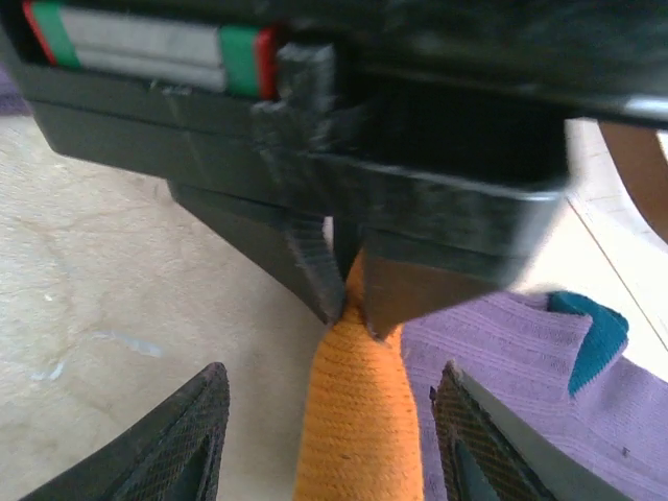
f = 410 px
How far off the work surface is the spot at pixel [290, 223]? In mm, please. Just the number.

73

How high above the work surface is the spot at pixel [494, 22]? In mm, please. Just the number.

106

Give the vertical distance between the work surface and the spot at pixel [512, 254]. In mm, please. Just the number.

96

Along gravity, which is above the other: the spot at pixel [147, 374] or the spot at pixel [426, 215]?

spot at pixel [426, 215]

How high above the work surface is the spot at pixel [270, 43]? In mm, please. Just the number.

93

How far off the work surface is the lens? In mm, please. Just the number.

124

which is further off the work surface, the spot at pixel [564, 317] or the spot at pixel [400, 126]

spot at pixel [400, 126]

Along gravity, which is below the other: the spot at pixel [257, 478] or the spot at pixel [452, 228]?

spot at pixel [257, 478]

